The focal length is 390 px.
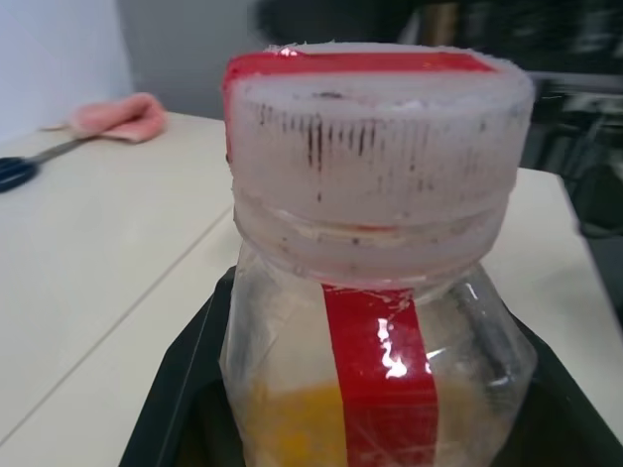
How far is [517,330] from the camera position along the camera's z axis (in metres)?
0.07

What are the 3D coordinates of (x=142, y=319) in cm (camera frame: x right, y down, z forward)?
(-13.1, 6.7, 30.3)

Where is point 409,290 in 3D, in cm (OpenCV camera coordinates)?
(1.5, 0.9, 6.1)

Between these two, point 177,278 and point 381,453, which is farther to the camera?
point 177,278

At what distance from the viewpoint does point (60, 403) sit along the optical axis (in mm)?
244

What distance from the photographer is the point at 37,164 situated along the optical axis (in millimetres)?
526

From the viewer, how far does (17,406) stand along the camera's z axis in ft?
0.79

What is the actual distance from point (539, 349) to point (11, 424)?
29.1cm

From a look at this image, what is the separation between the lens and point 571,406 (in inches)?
2.30

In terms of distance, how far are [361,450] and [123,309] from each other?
299 millimetres

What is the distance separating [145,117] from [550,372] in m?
0.69

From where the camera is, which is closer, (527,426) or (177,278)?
(527,426)

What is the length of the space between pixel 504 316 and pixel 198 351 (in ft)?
0.17

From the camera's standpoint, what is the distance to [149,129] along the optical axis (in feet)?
2.02

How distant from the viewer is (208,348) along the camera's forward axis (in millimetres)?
64

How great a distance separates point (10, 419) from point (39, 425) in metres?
0.02

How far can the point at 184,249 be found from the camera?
37.9cm

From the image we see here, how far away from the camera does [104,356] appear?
274 mm

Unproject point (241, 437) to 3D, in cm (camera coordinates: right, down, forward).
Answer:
(-1.1, 3.3, 6.3)
